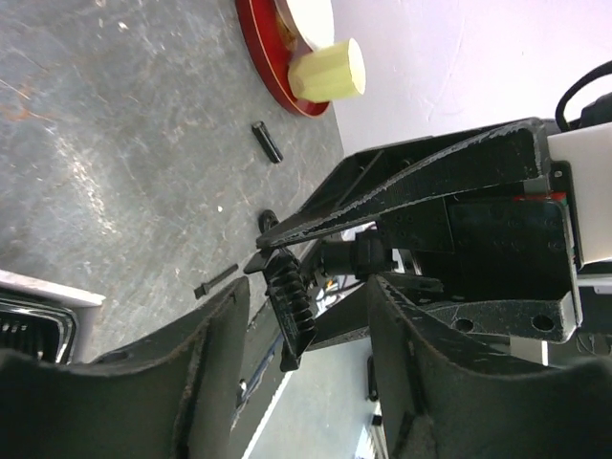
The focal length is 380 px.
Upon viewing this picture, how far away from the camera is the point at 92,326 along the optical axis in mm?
235

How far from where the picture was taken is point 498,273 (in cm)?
17.1

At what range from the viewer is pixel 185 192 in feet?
1.303

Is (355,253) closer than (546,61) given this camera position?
Yes

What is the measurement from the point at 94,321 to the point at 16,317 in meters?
0.042

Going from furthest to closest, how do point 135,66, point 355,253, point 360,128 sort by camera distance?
point 360,128
point 355,253
point 135,66

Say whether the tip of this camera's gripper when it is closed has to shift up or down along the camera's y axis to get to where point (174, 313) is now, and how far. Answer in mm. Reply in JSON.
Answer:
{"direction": "down", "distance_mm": 63}

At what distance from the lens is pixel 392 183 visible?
16.2cm

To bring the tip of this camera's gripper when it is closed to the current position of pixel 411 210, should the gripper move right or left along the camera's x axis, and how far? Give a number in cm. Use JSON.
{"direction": "right", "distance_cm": 5.4}

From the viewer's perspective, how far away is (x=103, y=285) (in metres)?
0.306

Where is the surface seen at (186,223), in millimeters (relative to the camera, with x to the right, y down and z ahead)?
(-132, -8, 397)

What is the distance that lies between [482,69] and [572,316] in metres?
0.689

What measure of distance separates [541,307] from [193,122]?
37.7 cm

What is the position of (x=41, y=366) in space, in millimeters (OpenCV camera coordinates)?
(-27, 14, 37)

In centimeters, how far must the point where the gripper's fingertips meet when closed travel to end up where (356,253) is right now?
48.0

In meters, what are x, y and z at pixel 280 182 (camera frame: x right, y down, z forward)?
(-0.048, -0.076, 0.581)

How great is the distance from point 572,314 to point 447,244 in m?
0.059

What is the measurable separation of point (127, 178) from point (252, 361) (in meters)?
0.276

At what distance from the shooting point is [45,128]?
10.74 inches

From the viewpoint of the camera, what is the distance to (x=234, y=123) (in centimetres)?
48.4

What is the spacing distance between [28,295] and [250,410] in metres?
0.333

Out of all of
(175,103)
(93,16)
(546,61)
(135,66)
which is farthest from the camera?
(546,61)

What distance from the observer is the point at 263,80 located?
1.805ft

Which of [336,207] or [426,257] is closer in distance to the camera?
[336,207]

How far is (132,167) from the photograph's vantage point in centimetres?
33.9

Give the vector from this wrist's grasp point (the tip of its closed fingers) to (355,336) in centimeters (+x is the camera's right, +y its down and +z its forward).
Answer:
(2.3, 3.2, 3.3)

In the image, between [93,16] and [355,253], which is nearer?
[93,16]
